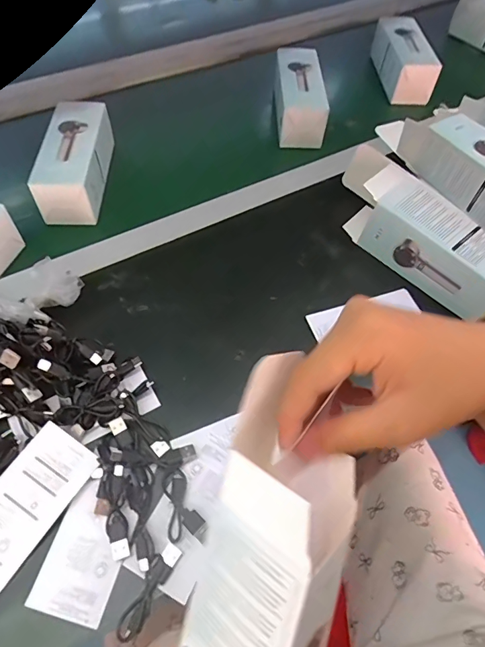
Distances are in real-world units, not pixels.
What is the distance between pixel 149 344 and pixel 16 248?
0.192 m

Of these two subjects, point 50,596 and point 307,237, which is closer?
point 50,596

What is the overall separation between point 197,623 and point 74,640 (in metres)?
0.147

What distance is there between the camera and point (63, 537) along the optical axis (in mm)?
323

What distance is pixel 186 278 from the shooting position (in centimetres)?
46.2

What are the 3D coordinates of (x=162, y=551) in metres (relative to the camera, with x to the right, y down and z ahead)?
(-0.060, 0.172, 0.319)

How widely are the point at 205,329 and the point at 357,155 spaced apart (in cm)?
27.6

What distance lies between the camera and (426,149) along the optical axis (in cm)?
44.5

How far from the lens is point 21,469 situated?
1.092 ft

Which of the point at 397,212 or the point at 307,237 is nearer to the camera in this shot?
the point at 397,212

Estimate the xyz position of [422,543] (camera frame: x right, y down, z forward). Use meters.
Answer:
(0.197, 0.240, 0.462)

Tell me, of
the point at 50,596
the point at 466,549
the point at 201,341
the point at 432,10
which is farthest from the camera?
the point at 432,10

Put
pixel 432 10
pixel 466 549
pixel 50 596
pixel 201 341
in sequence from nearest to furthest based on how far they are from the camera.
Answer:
pixel 50 596 → pixel 201 341 → pixel 466 549 → pixel 432 10

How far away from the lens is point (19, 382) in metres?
0.342

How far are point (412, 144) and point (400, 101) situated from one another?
27.2 centimetres

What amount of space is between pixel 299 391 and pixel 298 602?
0.278 ft

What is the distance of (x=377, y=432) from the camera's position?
0.658 ft

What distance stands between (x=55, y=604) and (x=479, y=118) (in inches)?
22.97

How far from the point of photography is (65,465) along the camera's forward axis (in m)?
0.338

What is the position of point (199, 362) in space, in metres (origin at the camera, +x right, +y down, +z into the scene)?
(-0.043, 0.039, 0.423)

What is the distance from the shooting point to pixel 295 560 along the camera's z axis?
0.558 ft

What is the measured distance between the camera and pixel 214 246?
0.480 metres

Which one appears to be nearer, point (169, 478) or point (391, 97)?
point (169, 478)
